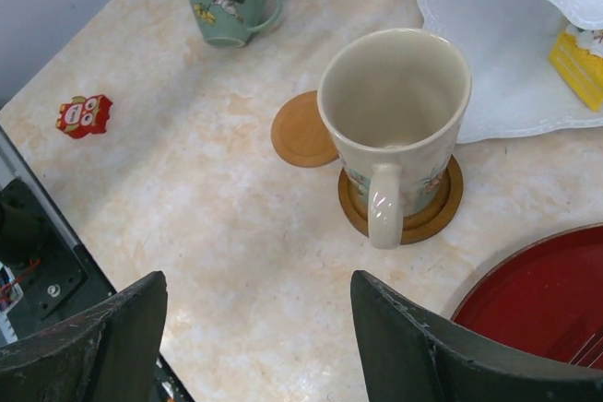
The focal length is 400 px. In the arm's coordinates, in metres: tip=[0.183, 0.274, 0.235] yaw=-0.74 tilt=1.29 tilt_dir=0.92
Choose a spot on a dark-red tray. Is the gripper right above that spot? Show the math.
Dark-red tray: at (563, 302)
Where the gripper would land: (337, 343)
Gap right in the image ≈ 0.176 m
Gap up in the image ≈ 0.022 m
Image right, in the arm's axes = (cos(yaw), sin(yaw)) = (cos(-0.74), sin(-0.74)) = (0.738, -0.674)
Image up, in the arm's axes = (-sin(yaw), cos(yaw)) = (0.674, 0.738)
Move = gap right · image right + gap up · image up = 0.176 · (0.738, -0.674) + 0.022 · (0.674, 0.738) = (0.145, -0.102) m
New position = tip + move = (0.183, 0.274) + (0.145, -0.102) = (0.328, 0.172) m
Length of the move = √(0.145² + (-0.102)²) = 0.177 m
Lined up (within 0.02 m)? 0.177 ≥ 0.02, so no
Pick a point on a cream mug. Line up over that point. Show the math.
Cream mug: at (395, 81)
Where the gripper would land: (337, 343)
Gap right in the image ≈ 0.069 m
Gap up in the image ≈ 0.167 m
Image right, in the arm's axes = (cos(yaw), sin(yaw)) = (cos(-0.74), sin(-0.74)) = (0.738, -0.674)
Image up, in the arm's axes = (-sin(yaw), cos(yaw)) = (0.674, 0.738)
Move = gap right · image right + gap up · image up = 0.069 · (0.738, -0.674) + 0.167 · (0.674, 0.738) = (0.163, 0.077) m
New position = tip + move = (0.183, 0.274) + (0.163, 0.077) = (0.346, 0.351) m
Length of the move = √(0.163² + 0.077²) = 0.180 m
Lined up before moving (within 0.02 m)? 0.180 ≥ 0.02, so no
